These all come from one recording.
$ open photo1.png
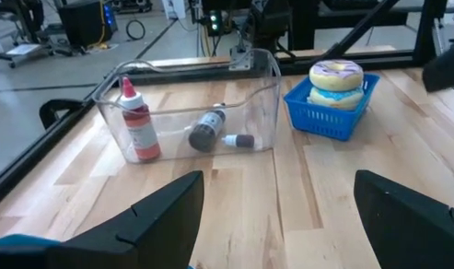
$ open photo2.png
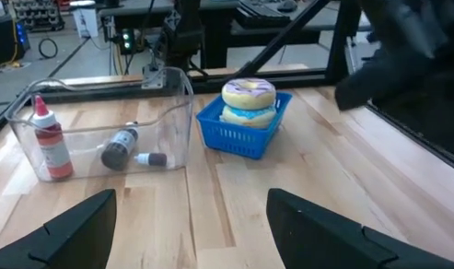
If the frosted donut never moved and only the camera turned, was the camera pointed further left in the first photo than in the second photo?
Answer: yes
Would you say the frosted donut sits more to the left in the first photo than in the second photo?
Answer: no
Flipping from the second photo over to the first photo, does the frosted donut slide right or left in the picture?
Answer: right
